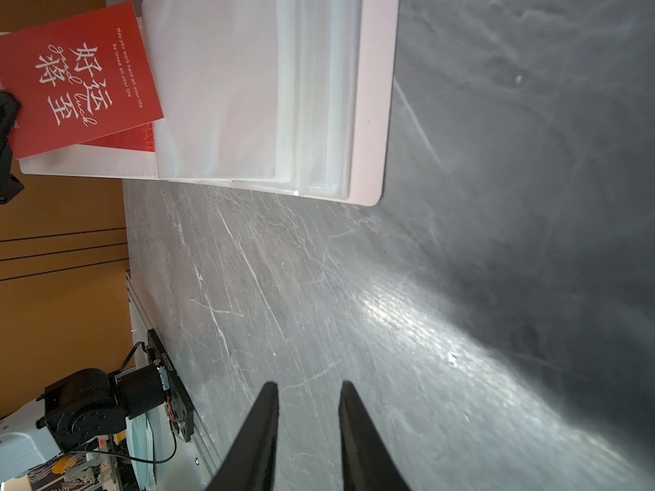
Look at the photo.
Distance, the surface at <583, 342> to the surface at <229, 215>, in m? 0.219 meters
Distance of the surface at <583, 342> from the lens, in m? 0.088 meters
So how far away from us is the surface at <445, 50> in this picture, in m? 0.101 meters
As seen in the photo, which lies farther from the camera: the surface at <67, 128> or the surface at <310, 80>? the surface at <67, 128>
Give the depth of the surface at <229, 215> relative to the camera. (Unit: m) 0.229 meters
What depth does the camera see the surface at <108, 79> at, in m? 0.233 meters
